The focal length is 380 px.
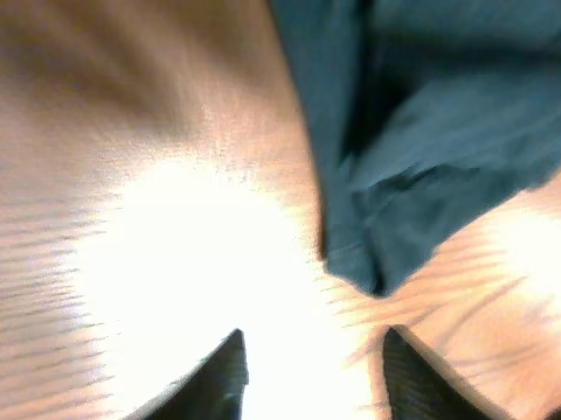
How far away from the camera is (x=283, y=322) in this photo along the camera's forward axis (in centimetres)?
18.5

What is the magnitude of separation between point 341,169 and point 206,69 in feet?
0.218

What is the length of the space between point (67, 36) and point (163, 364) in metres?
0.131

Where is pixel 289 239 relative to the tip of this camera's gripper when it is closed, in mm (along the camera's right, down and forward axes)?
(-4, -21, 73)

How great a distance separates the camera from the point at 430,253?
18.6cm

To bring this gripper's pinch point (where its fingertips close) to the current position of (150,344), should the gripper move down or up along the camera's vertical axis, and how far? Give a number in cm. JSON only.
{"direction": "down", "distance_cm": 2.3}

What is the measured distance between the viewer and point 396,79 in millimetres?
140

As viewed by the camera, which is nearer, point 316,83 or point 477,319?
point 316,83

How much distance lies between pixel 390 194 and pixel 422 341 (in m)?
0.120

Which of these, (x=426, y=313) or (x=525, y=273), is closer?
(x=426, y=313)

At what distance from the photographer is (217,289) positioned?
16.6cm

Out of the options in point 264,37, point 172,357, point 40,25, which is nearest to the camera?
point 40,25

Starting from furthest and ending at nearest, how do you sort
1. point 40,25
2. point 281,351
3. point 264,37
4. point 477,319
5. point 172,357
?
point 477,319, point 281,351, point 172,357, point 264,37, point 40,25

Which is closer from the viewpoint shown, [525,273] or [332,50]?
[332,50]

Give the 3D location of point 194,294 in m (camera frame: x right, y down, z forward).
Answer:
(-0.036, 0.035, 0.163)

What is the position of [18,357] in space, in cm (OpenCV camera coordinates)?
(-9.6, 5.4, 14.8)

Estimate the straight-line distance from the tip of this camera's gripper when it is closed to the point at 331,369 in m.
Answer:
0.130

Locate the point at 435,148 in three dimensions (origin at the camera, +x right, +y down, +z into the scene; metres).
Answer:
(0.064, -0.025, 0.152)

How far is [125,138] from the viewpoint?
0.131 meters

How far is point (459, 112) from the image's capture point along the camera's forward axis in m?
0.143

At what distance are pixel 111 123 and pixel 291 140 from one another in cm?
6.3

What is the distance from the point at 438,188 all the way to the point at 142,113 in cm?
12.7

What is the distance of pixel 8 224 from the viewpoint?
0.130 metres

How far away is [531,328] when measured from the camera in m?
0.276

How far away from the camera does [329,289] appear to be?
0.616 ft

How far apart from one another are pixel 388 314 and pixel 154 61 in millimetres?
170

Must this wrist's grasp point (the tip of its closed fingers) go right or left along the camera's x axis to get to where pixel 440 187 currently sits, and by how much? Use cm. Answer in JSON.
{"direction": "right", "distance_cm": 6.6}
